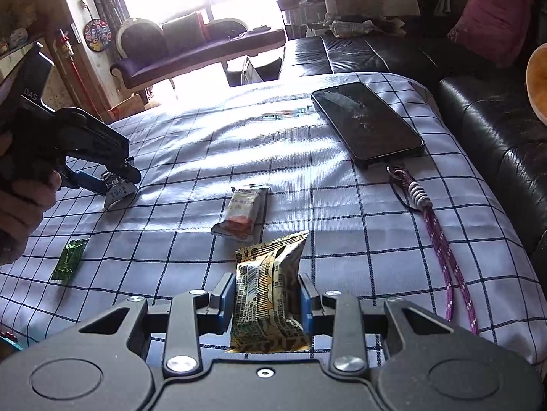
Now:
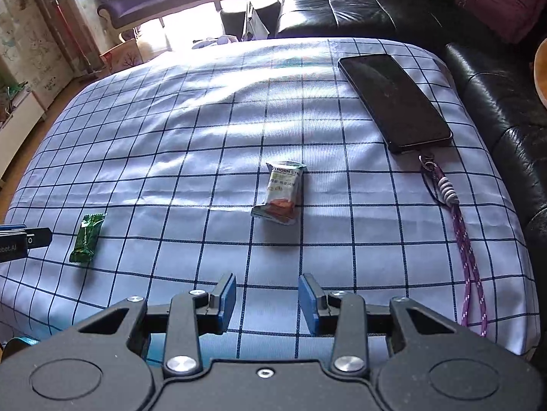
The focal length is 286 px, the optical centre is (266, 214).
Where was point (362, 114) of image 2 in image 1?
[331, 137]
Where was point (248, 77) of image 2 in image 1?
[227, 117]
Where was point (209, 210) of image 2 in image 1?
[177, 232]
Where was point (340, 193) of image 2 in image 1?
[303, 209]
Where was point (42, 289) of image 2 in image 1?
[27, 305]
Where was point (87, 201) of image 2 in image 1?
[76, 230]
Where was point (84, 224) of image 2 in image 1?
[68, 247]
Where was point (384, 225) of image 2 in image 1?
[349, 236]
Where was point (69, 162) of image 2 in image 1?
[66, 198]
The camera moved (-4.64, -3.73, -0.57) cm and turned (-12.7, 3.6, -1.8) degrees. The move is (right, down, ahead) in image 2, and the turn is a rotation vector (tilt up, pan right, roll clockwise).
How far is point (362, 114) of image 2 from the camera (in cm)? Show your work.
Match in image 1: (331, 137)
Lens distortion: too large to triangulate
Estimated depth ≈ 27.9 cm
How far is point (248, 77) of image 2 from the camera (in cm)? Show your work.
Match in image 1: (227, 117)
Lens distortion: too large to triangulate
Estimated depth ≈ 33.9 cm
